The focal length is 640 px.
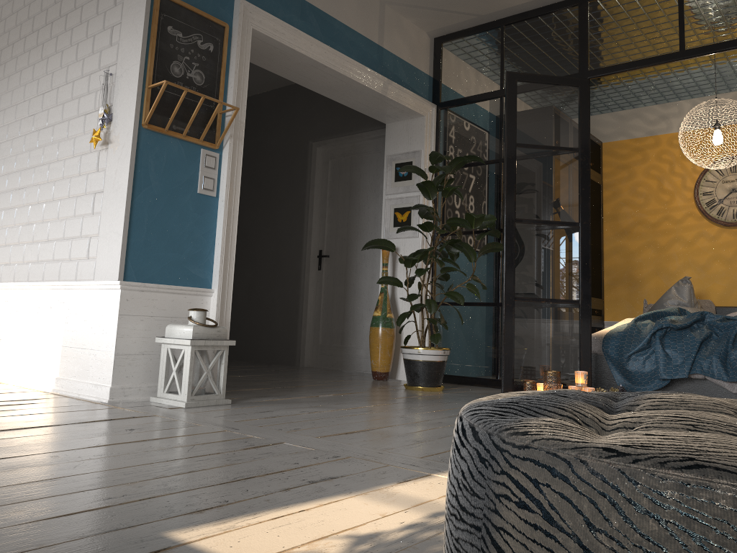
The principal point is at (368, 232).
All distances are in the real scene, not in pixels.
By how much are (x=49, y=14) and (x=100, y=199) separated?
1.58 m

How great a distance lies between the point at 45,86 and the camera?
4021mm

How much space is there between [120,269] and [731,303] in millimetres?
5763

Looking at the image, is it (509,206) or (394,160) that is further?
(394,160)

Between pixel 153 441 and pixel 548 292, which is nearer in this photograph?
pixel 153 441

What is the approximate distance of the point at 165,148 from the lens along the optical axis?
11.3ft

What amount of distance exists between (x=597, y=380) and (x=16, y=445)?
160 inches

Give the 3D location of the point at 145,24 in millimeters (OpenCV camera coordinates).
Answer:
(-1184, -1109, 3383)

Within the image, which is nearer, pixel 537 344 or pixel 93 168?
pixel 93 168

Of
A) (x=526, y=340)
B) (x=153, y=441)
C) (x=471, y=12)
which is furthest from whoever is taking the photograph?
(x=471, y=12)

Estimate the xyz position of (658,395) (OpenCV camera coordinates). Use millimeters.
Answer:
(384, 216, 845)

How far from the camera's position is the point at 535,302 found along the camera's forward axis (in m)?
4.46

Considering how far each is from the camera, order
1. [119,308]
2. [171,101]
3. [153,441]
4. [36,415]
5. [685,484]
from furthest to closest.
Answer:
[171,101], [119,308], [36,415], [153,441], [685,484]

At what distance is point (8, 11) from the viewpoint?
459cm

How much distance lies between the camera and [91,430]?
2349mm

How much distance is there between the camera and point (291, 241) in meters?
6.61

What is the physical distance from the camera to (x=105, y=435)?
2.27 meters

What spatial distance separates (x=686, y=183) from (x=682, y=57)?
274cm

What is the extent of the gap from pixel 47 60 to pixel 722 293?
6268 mm

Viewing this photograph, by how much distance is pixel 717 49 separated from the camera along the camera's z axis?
4.21m

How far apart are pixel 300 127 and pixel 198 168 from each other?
326cm

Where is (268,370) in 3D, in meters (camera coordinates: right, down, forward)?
(-0.89, 1.22, 5.64)

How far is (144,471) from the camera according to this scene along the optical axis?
177cm
